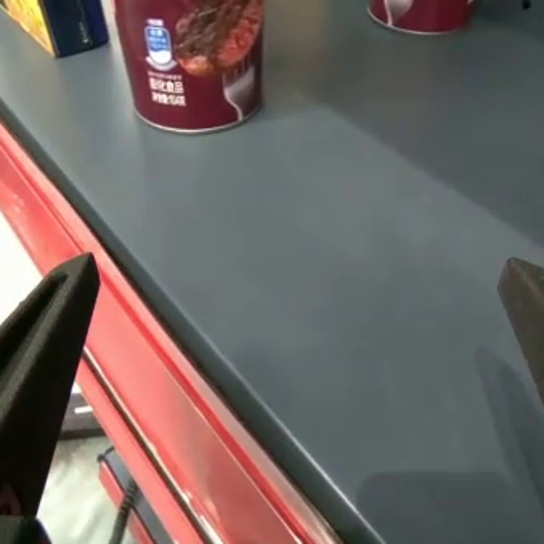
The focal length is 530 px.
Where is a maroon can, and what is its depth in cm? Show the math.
Position in the image: (191, 40)
Endpoints: (125, 66), (260, 66)
Apparent size = 260 − 125 = 135 px
Actual size ≈ 6.4 cm
Depth = focal length × actual size ÷ apparent size = 530 × 6.4 ÷ 135 = 25.1 cm
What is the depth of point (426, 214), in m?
0.226
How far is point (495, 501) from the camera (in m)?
0.144
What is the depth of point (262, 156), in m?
0.252
